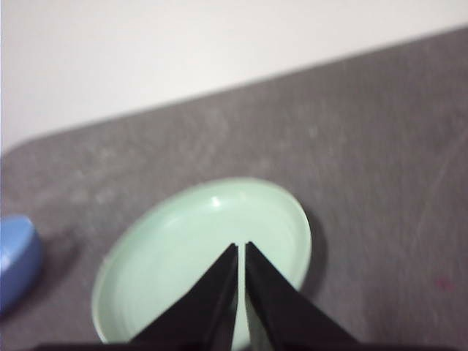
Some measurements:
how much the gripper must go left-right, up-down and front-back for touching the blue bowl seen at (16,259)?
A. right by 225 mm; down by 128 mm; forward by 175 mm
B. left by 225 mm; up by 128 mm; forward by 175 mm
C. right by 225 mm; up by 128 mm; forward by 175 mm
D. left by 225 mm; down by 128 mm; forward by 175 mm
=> D
